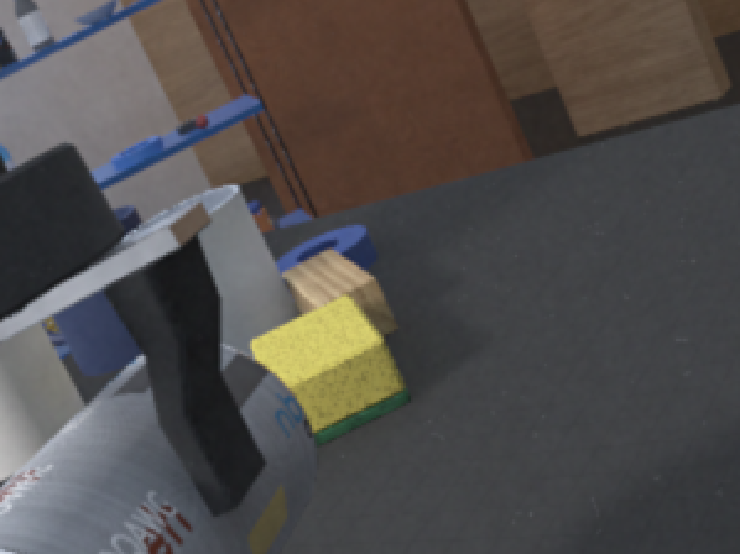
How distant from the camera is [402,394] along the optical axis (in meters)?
0.59

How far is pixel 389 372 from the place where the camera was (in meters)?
0.59

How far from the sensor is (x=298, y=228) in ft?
3.32

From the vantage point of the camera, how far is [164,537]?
272mm

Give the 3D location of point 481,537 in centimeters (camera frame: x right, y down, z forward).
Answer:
(3.9, 9.3, 45.9)

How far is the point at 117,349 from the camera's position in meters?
0.85

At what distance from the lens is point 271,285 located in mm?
753

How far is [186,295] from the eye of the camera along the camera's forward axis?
0.28 metres

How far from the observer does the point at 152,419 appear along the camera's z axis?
0.31 meters

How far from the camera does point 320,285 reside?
0.71 metres

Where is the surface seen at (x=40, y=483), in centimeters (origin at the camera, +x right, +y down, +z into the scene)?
(-7.4, 4.6, 27.6)
